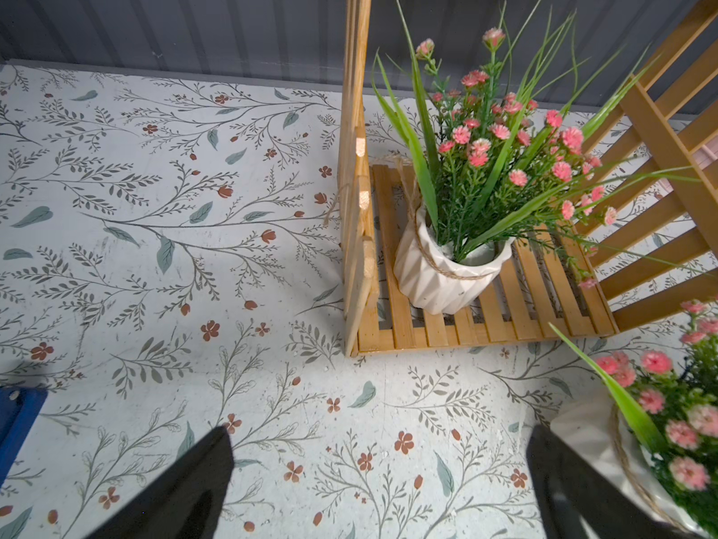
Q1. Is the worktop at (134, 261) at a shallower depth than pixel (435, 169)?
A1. no

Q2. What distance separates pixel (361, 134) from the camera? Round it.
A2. 7 inches

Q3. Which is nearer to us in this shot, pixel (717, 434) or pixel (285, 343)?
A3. pixel (717, 434)

